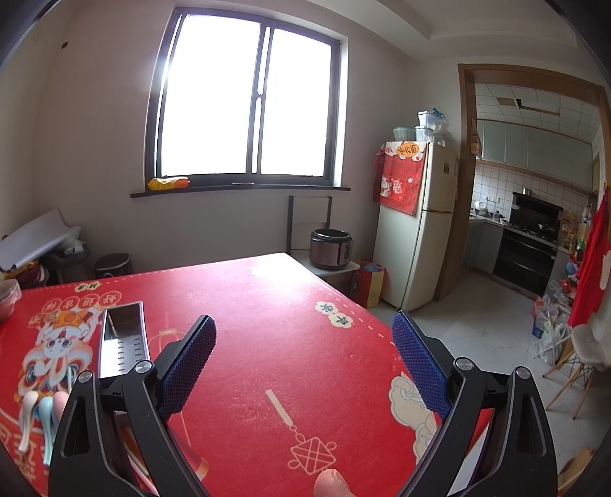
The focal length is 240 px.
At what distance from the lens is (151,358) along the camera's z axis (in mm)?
326

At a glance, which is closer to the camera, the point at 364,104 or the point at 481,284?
the point at 364,104

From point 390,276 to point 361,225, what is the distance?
20.32 inches

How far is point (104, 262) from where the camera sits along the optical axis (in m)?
0.95

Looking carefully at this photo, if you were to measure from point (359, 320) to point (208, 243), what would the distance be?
1.17 meters

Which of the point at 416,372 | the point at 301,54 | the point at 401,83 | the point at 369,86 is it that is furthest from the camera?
the point at 401,83

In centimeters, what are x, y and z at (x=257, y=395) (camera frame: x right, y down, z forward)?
(-6.4, 20.5, 29.8)

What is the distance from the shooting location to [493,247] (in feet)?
7.98

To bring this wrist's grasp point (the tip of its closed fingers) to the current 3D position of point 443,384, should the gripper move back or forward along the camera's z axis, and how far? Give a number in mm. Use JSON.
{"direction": "back", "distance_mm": 69}

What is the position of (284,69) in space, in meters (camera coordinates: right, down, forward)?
(-0.122, -1.387, 1.375)

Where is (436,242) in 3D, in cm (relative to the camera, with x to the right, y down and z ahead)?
(108.9, -9.3, 167.9)

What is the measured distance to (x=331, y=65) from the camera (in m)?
1.53

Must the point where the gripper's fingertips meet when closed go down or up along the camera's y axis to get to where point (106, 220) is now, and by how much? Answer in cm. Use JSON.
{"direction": "up", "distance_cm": 23.6}

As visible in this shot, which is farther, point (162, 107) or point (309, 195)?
point (309, 195)

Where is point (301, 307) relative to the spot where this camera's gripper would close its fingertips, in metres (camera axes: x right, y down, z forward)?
(0.000, 0.086, 0.406)

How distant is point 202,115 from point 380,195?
1.50 metres

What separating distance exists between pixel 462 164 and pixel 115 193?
256.2 cm

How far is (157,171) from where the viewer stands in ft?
3.92

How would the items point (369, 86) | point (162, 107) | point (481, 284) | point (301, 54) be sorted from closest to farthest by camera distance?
point (162, 107) → point (301, 54) → point (369, 86) → point (481, 284)

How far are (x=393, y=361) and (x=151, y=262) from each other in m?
1.39

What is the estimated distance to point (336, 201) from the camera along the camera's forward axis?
1.82 m

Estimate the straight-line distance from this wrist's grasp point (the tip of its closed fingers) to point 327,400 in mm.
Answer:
245

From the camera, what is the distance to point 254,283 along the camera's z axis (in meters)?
0.64

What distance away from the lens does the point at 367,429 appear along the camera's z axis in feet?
0.80

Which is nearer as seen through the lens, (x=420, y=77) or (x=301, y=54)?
(x=301, y=54)

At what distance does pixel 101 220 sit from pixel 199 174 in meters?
0.69

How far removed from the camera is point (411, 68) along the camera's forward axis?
1694mm
